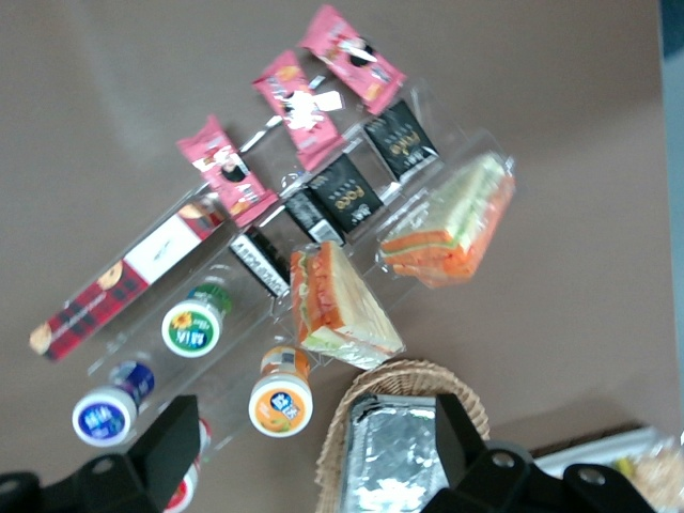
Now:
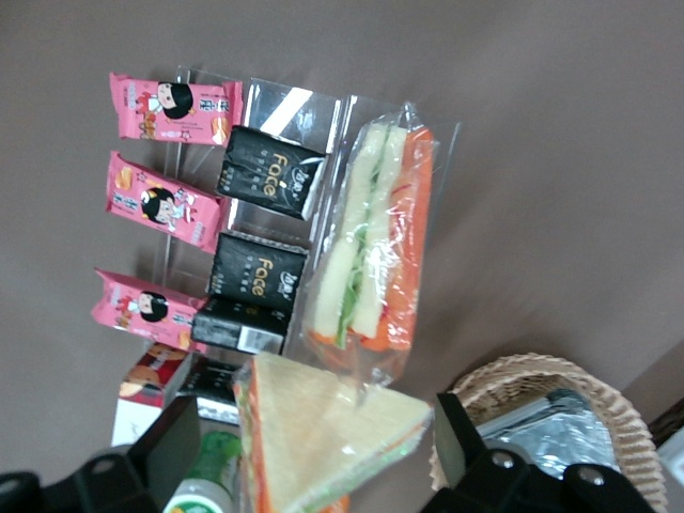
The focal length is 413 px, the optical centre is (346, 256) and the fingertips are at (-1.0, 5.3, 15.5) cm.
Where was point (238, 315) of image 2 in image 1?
[321, 211]
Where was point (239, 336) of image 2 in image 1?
[317, 223]
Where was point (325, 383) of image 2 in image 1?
[363, 285]
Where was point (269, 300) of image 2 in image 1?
[341, 216]
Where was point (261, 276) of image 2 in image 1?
[350, 196]
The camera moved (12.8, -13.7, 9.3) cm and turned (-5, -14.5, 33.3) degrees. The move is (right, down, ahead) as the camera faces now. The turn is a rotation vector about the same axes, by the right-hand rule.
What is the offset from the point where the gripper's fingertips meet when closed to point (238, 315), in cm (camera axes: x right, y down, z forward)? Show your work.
Same point in image 1: (321, 211)
Lens distortion: small
With the camera's turn undone = (321, 211) rotated by (5, 14.5, -33.3) degrees = (389, 167)
Shift in x = 389 - 238 = 151 px
Pixels from centre = 389 - 346 = 43 px
Depth = (focal length · move right - pixels from centre · move ahead) / shift = (413 · 12.8 - 43 · 9.3) / 151 = (5286.4 - 399.9) / 151 = 4886.5 / 151 = 32.4 cm
Right of the camera = (x - centre x) · depth / focal length = (238 - 346) · 32.4 / 413 = -8.5 cm
Down from the camera = (y - centre y) · depth / focal length = (315 - 256) · 32.4 / 413 = 4.6 cm
From the fingertips = (right, down, depth) - fingertips = (-8.5, 4.6, 32.4) - (-1.0, 5.3, 15.5) = (-7.5, -0.7, 16.9) cm
Between the fingers? no
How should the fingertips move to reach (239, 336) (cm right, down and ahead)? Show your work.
Same point in image 1: (317, 223)
Lens distortion: small
With the camera's turn undone = (317, 223) rotated by (5, 14.5, -33.3) degrees = (393, 180)
Shift in y = 180 - 336 = -156 px
Pixels from centre = 180 - 256 = -76 px
Depth = (focal length · move down - pixels from centre · move ahead) / shift = (413 · (-13.7) - (-76) · 9.3) / (-156) = (-5658.1 - (-706.8)) / (-156) = -4951.3 / (-156) = 31.7 cm
Right of the camera = (x - centre x) · depth / focal length = (239 - 346) · 31.7 / 413 = -8.2 cm
Down from the camera = (y - centre y) · depth / focal length = (336 - 256) · 31.7 / 413 = 6.1 cm
From the fingertips = (right, down, depth) - fingertips = (-8.2, 6.1, 31.7) - (-1.0, 5.3, 15.5) = (-7.2, 0.8, 16.2) cm
Between the fingers? no
